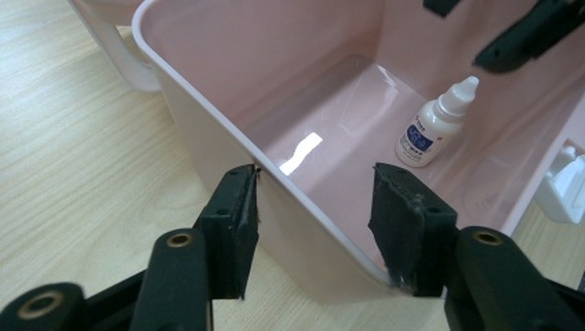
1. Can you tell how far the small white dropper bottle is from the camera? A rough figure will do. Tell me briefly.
Somewhere near 8 inches.
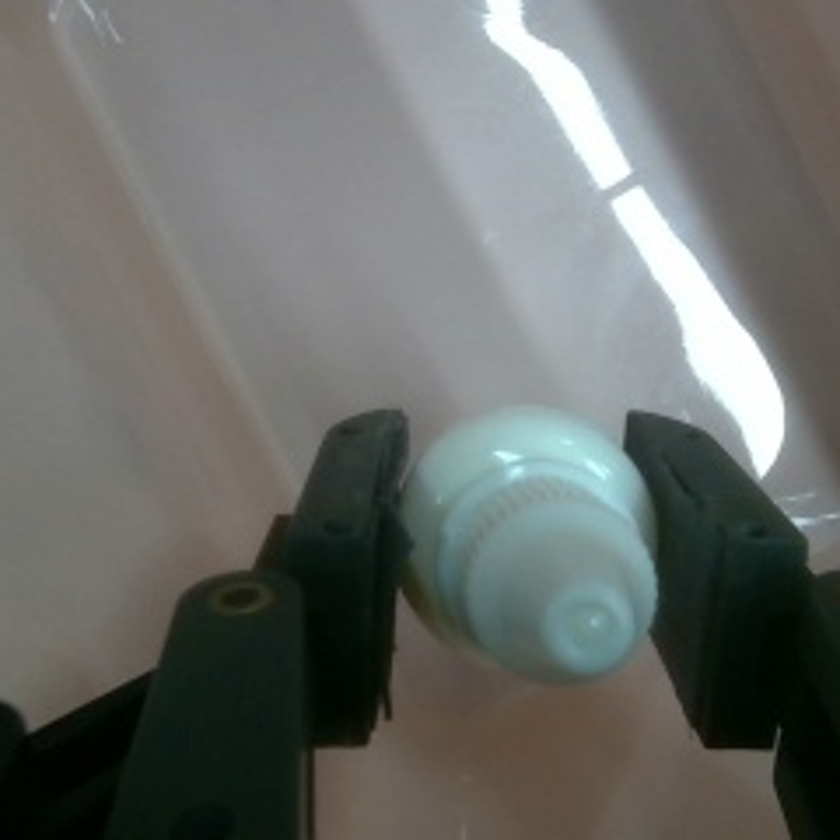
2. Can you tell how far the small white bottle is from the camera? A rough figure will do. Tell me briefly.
Somewhere near 3 inches.
